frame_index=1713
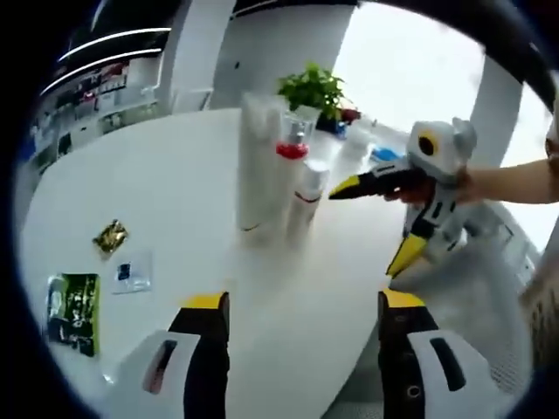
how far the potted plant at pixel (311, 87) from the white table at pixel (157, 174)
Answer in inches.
31.5 inches.
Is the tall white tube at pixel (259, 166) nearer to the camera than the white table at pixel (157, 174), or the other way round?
The tall white tube.
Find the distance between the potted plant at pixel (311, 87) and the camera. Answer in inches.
30.0 inches.
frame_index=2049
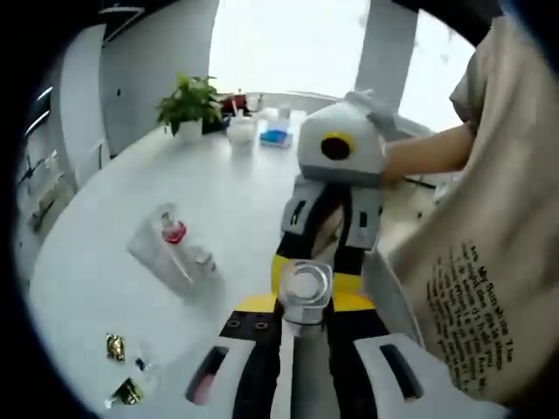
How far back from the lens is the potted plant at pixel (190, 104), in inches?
25.6 inches.
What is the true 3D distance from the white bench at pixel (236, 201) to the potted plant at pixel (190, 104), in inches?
23.6 inches.
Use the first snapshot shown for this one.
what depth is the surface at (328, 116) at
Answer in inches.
34.6 inches.
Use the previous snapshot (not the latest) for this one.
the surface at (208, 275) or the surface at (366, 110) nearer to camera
The surface at (208, 275).
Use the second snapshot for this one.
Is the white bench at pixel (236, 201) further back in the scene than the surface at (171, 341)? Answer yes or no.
Yes.
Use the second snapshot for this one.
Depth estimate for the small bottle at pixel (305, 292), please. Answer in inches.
3.6 inches.
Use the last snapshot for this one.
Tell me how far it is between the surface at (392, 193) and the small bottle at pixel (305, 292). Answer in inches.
92.7 inches.
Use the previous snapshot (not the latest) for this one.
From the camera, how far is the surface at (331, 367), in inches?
5.6 inches.
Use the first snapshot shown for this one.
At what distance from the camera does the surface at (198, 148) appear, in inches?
17.9 inches.
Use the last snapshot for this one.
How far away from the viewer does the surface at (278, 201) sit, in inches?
20.7 inches.
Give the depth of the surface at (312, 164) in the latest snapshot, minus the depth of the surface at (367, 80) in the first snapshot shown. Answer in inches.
-60.2 inches.
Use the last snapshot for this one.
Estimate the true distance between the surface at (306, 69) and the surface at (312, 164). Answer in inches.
84.8 inches.
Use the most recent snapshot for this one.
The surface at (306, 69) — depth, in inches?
63.1 inches.
